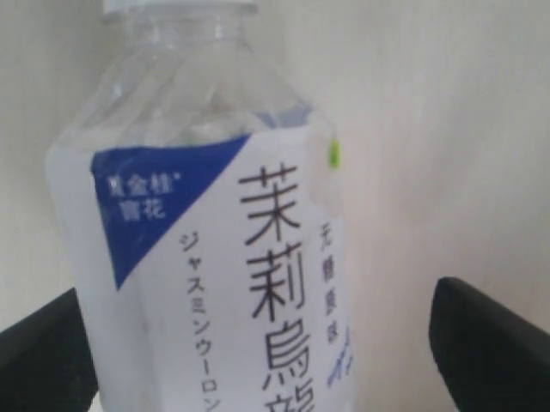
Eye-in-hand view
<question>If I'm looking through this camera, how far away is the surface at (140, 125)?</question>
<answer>Depth: 7.2cm.</answer>
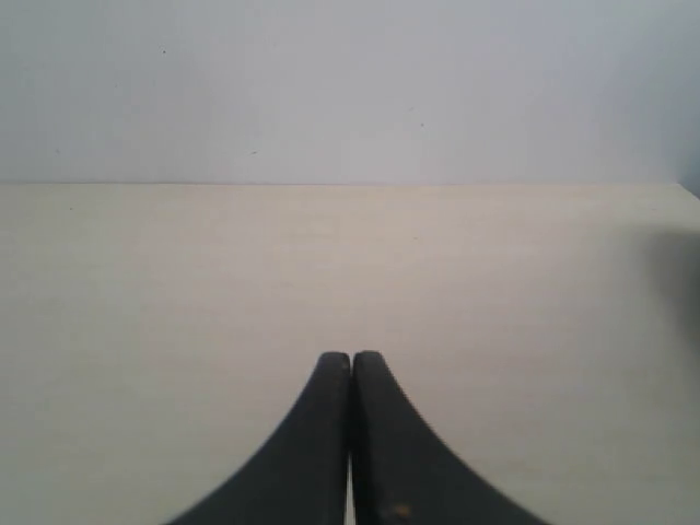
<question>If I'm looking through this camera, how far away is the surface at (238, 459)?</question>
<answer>Depth: 34.4cm.</answer>
